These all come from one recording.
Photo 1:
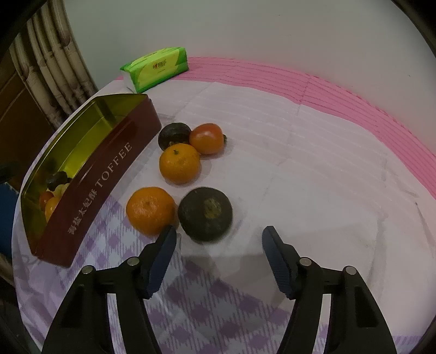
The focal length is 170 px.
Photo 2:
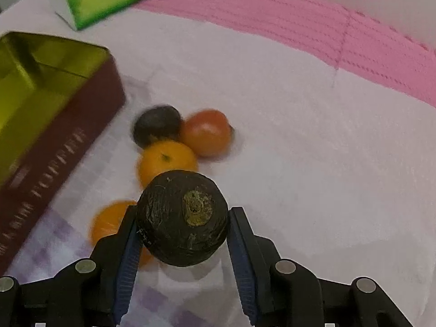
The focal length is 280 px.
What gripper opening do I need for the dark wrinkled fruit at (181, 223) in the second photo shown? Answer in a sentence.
Width-wise, the dark wrinkled fruit at (181, 223) in the second photo shown comes in at 1.4 inches.
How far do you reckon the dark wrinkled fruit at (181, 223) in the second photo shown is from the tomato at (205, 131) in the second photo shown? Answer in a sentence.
The segment joining the dark wrinkled fruit at (181, 223) in the second photo shown and the tomato at (205, 131) in the second photo shown has a length of 3.4 inches.
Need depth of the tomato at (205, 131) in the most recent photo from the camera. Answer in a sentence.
Judging by eye, the tomato at (205, 131) in the most recent photo is 7.0 inches from the camera.
